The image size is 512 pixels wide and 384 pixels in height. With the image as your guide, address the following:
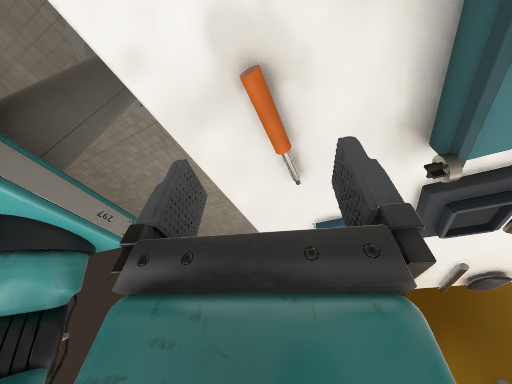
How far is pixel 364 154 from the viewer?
0.10 meters

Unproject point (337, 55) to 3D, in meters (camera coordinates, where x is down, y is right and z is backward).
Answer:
(-0.105, 0.063, -0.145)

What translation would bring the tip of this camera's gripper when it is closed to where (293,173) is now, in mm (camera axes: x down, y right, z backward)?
(-7, 40, -90)

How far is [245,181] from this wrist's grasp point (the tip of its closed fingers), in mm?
124

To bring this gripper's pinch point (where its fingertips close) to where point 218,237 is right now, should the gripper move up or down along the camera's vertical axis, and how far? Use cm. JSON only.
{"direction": "down", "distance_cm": 3.2}

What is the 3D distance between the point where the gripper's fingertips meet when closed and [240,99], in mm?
83

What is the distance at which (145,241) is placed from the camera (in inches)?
3.00

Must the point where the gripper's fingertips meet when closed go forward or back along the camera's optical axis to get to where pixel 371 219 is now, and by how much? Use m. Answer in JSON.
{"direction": "back", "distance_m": 0.052}

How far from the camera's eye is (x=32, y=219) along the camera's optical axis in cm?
35.3

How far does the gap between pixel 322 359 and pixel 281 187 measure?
223 mm

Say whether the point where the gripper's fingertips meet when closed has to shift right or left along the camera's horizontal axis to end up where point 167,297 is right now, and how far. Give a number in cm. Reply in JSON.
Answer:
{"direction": "left", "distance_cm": 3.3}

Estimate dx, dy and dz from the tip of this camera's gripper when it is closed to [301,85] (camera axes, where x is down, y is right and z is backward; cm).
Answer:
(-7.7, 3.5, -3.1)

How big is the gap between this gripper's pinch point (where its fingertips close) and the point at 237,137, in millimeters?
88

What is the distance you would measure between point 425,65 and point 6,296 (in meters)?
0.65

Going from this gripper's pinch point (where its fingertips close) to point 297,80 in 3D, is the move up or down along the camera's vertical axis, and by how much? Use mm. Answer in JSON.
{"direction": "up", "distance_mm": 80}

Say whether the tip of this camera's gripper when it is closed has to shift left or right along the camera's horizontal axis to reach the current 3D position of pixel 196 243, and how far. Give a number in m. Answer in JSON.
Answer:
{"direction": "left", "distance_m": 0.027}

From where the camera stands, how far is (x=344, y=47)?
14.1cm

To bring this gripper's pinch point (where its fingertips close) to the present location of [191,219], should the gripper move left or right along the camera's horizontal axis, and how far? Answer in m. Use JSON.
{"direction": "left", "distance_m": 0.046}

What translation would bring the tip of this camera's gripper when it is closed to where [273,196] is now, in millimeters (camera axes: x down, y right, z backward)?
(21, 21, -145)

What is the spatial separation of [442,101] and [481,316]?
2.18 meters
